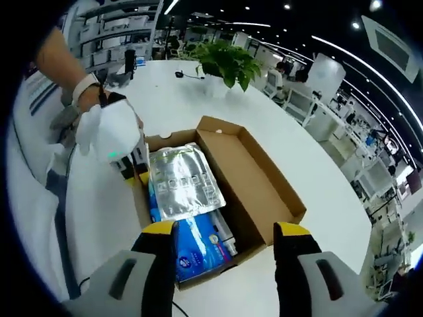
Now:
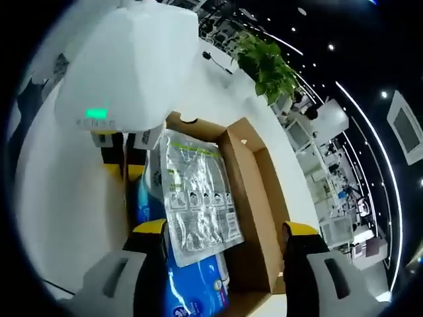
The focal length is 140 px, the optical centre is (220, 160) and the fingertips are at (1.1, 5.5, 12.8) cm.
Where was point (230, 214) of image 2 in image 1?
[208, 187]
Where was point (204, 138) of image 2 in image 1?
[183, 142]
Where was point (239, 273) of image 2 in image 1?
[240, 231]
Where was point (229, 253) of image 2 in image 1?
[229, 217]
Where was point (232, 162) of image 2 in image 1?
[207, 150]
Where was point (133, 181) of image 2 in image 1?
[146, 183]
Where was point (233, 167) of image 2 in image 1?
[207, 152]
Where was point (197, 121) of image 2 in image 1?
[172, 134]
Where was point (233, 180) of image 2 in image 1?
[210, 161]
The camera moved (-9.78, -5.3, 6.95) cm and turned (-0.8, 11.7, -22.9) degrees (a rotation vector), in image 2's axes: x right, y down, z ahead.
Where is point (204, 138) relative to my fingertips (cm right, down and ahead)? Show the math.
Same point in image 1: (183, 142)
Lens distortion: small
Without the rotation = (183, 142) rotated by (0.8, -11.7, 22.9) degrees = (162, 119)
Shift in x = 162 - 204 = -42 px
Pixels from centre = 162 - 220 = -58 px
Depth = (focal length * move right - pixels from centre * move ahead) / shift = (140 * (-9.78) - (-58) * 6.95) / (-42) = (-1369.2 - (-403.1)) / (-42) = -966.1 / (-42) = 23.0 cm
Right of the camera = (x - centre x) * depth / focal length = (204 - 220) * 23.0 / 140 = -2.6 cm
Down from the camera = (y - centre y) * depth / focal length = (138 - 160) * 23.0 / 140 = -3.6 cm
From the fingertips = (right, down, depth) - fingertips = (-2.6, -3.6, 23.0) - (1.1, 5.5, 12.8) = (-3.7, -9.1, 10.2) cm
Would the fingertips close on that exact spot? no
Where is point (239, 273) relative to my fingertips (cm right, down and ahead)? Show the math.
Same point in image 1: (240, 231)
Lens distortion: too large to triangulate
Estimated depth ~ 16.5 cm
Right of the camera ~ 3.0 cm
Down from the camera ~ 17.7 cm
From the fingertips = (right, down, depth) - fingertips = (3.0, 17.7, 16.5) - (1.1, 5.5, 12.8) = (1.9, 12.2, 3.7) cm
Would the fingertips close on that exact spot? no
